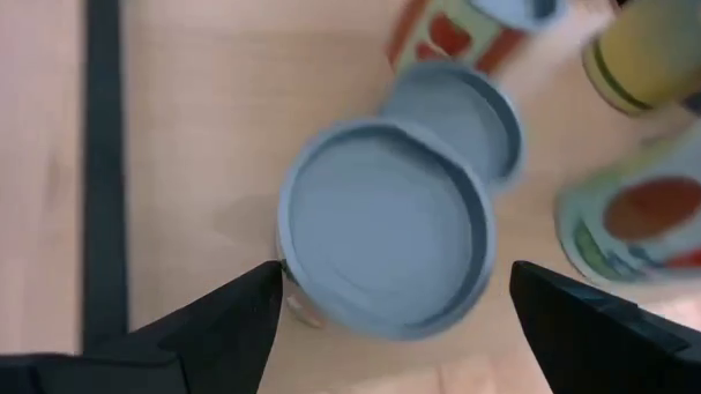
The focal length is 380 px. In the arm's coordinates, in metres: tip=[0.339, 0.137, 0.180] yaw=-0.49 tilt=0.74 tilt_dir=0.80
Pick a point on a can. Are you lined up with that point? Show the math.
Can: at (387, 236)
Where the gripper would land, going straight down: (402, 273)
Offset right in the picture: about -0.007 m
Offset up in the picture: about 0.009 m
Picture right, in the arm's axes = (cos(yaw), sin(yaw)) = (cos(-0.49), sin(-0.49)) = (0.882, -0.471)
Picture up, in the arm's axes = (-sin(yaw), cos(yaw)) = (0.471, 0.882)
Move = offset right * picture right + offset up * picture up = -0.007 * (0.882, -0.471) + 0.009 * (0.471, 0.882) = (-0.002, 0.011) m
Target = tip + move = (0.339, 0.137) + (-0.002, 0.011) = (0.337, 0.148) m
Distance to move = sqrt((-0.002)^2 + 0.011^2) = 0.011 m
Lined up (within 0.02 m)? 0.011 < 0.02, so yes
